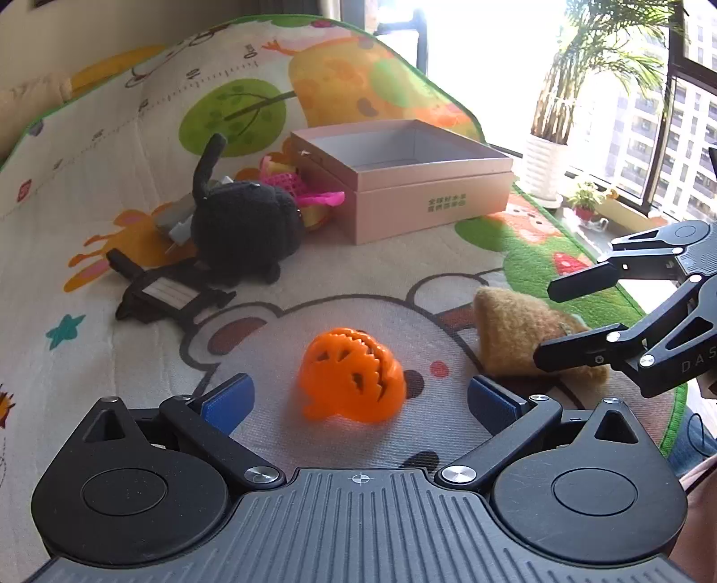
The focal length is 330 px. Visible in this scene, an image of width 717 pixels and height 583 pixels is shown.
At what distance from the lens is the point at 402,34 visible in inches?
90.09

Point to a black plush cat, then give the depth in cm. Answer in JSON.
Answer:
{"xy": [247, 229], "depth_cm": 22.5}

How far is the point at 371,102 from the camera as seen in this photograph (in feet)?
1.602

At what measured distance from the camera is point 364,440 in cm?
15.1

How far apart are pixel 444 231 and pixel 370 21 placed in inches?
61.10

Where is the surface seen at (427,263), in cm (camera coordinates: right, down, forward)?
(5.7, -2.7, 27.5)

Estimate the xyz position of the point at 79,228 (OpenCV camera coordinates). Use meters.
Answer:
(-0.406, -0.097, 0.353)

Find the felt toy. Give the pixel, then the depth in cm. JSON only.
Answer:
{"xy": [516, 334], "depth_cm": 17.5}

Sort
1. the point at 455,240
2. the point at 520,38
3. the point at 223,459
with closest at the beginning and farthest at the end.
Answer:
the point at 223,459 < the point at 455,240 < the point at 520,38

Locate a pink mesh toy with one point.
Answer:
(291, 184)

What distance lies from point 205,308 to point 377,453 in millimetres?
160

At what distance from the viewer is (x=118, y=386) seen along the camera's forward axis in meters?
0.165

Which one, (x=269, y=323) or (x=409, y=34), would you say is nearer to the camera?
(x=269, y=323)

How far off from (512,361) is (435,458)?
0.229 ft

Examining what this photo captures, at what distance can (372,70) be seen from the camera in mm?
488

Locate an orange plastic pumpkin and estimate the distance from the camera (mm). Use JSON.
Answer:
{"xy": [352, 375], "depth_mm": 136}

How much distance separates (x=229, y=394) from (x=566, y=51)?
81.84 inches

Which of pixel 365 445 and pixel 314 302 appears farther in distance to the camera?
pixel 314 302

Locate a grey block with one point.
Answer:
[173,220]

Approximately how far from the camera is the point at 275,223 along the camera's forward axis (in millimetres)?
233

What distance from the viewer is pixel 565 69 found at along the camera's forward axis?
4.124ft

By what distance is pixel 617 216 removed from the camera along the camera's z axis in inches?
59.38
